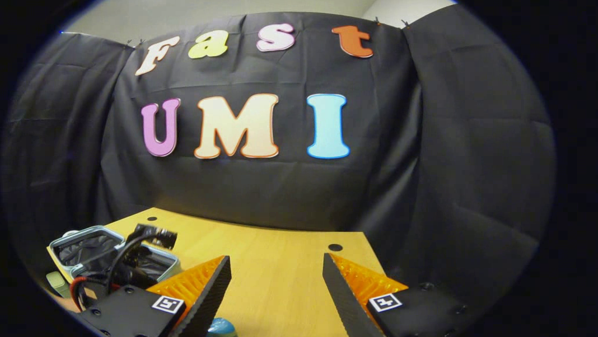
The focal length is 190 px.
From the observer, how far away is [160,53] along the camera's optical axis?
0.705 metres

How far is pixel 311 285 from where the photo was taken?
42.3cm

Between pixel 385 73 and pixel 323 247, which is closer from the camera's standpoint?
pixel 323 247

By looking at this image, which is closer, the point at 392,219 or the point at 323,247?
the point at 323,247

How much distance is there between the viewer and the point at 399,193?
0.812m

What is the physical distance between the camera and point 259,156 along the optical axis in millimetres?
737

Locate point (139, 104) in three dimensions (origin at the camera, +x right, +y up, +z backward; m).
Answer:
(-0.872, 0.428, -0.702)

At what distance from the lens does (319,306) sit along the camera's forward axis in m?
0.339

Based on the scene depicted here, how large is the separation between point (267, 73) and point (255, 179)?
1.772ft

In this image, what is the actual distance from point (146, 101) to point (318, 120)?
0.925 meters

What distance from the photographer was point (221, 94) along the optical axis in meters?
0.729

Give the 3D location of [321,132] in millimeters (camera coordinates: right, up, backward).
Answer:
(94, 164, -748)

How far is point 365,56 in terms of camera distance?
2.430 feet

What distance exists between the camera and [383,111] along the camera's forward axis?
0.753m

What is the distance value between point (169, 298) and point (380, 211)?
2.963 ft

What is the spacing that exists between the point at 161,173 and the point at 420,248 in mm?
1335

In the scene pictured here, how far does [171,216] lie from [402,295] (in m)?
0.978

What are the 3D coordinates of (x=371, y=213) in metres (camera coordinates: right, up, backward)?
(0.352, -0.237, -0.823)

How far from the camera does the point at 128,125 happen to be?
2.305 feet

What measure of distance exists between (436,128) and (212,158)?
3.337 ft
